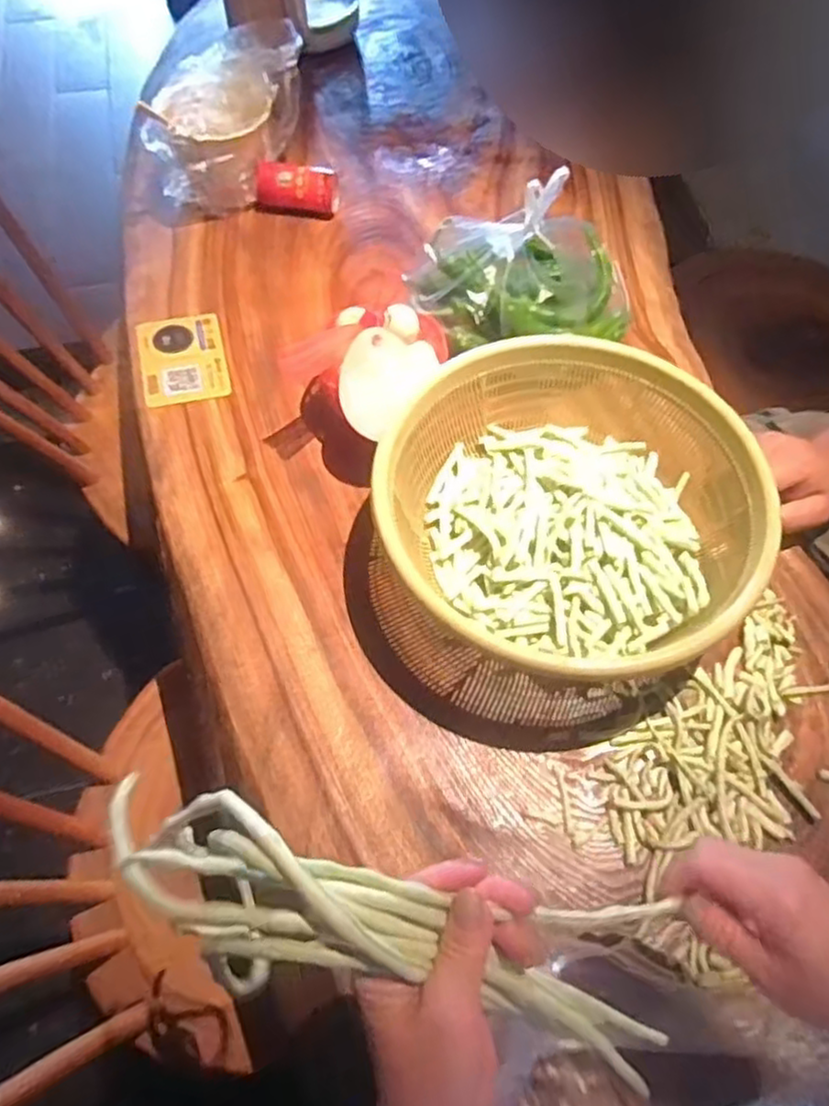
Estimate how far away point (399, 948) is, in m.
0.299
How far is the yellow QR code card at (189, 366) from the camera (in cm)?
75.9
